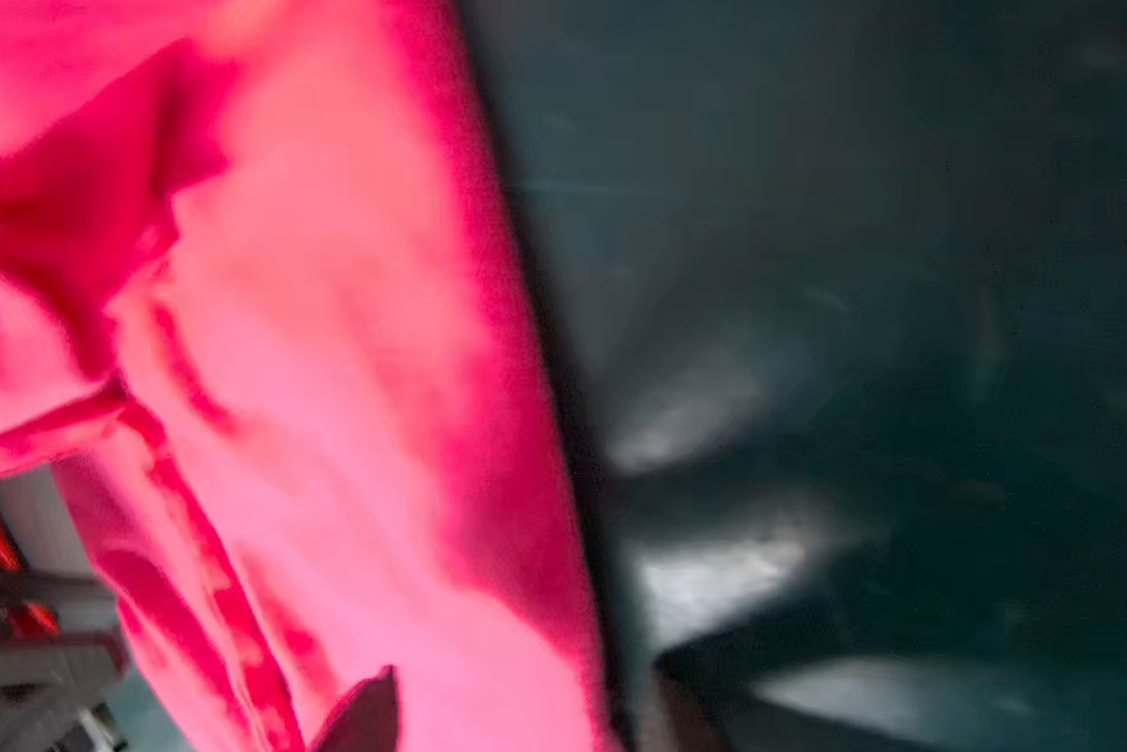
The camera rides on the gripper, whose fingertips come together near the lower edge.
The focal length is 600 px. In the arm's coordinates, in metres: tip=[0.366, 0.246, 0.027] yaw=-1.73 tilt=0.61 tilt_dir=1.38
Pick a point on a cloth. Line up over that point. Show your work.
Cloth: pixel (185, 286)
Spot straight below the gripper: (536, 674)
Error right in the image ≈ -0.078 m
Error up in the image ≈ 0.052 m
Image right, in the arm's axes = (cos(yaw), sin(yaw)) = (cos(-1.73), sin(-1.73)) = (-0.159, -0.987)
Image up, in the arm's axes = (-sin(yaw), cos(yaw)) = (0.987, -0.159)
Move = error right × image right + error up × image up = -0.078 × (-0.159, -0.987) + 0.052 × (0.987, -0.159) = (0.064, 0.069) m
Target = tip + move = (0.366, 0.246) + (0.064, 0.069) = (0.430, 0.315) m
Distance to move = √(0.064² + 0.069²) = 0.094 m
Lined up before moving (within 0.02 m)? 0.094 ≥ 0.02, so no
